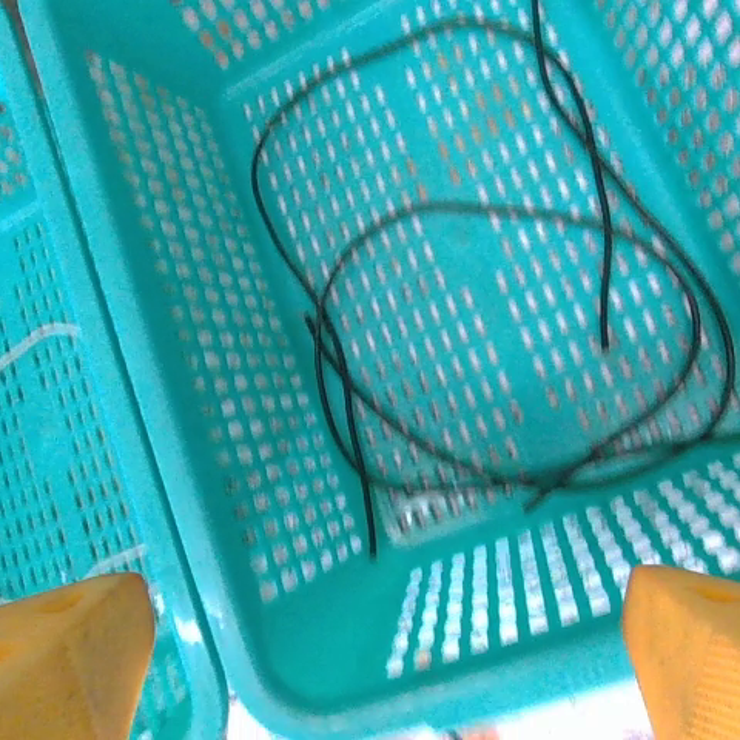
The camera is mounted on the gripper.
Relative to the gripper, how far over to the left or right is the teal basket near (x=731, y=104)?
0.133m to the right
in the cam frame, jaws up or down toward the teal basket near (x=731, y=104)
up
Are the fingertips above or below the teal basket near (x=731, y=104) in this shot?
below
